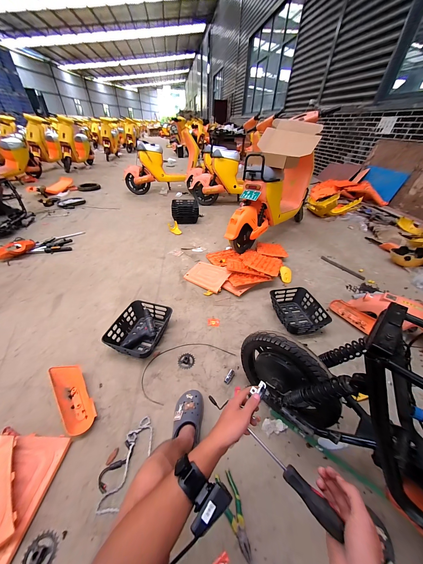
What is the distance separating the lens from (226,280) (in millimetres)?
1504

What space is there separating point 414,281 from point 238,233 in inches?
63.08

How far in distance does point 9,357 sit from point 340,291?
2.112m

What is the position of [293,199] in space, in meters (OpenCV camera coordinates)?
(0.940, -0.937, 2.272)

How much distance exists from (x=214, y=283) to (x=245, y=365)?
0.723 m

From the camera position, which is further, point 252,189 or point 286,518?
point 252,189

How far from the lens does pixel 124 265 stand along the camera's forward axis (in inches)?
67.42

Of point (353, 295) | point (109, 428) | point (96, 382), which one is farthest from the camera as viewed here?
point (353, 295)

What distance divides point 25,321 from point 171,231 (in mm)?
1495

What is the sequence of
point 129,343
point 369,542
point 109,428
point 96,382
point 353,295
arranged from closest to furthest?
point 369,542 < point 109,428 < point 96,382 < point 129,343 < point 353,295

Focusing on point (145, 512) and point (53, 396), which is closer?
point (145, 512)

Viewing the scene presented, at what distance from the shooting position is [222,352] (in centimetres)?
106.6

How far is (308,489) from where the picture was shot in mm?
344

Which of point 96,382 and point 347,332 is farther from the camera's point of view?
point 347,332

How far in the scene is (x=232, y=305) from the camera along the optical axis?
1.367 meters

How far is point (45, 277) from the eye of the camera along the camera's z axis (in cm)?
156.7

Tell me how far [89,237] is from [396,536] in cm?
269.1

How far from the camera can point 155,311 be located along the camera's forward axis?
122.7 centimetres

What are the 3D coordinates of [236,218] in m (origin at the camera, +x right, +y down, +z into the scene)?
(0.209, -0.537, 1.673)

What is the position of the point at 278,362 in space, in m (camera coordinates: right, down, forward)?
(0.244, 0.293, 0.726)

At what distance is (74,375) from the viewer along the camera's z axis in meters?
0.928

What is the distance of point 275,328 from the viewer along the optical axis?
1.228 metres

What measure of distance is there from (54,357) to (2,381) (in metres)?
0.208
